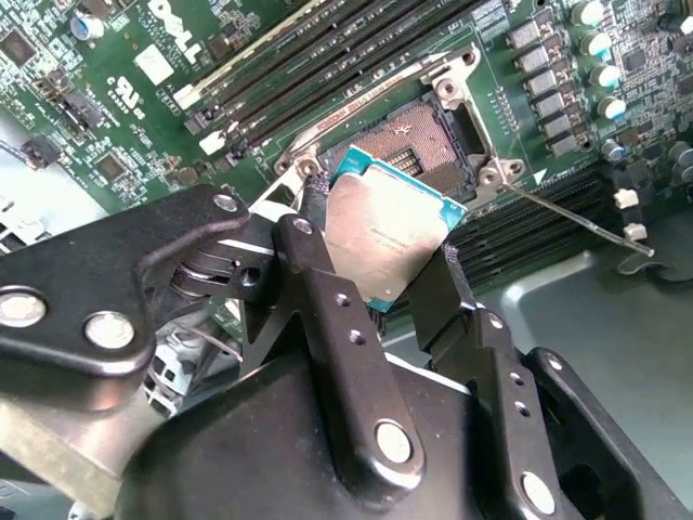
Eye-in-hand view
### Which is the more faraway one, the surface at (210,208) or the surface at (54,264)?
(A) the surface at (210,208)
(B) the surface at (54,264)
A

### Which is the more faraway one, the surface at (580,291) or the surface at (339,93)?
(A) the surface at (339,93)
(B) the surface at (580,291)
B

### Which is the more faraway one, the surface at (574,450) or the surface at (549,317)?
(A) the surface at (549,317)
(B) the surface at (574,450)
A

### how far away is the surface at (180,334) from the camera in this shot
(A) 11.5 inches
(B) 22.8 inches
A

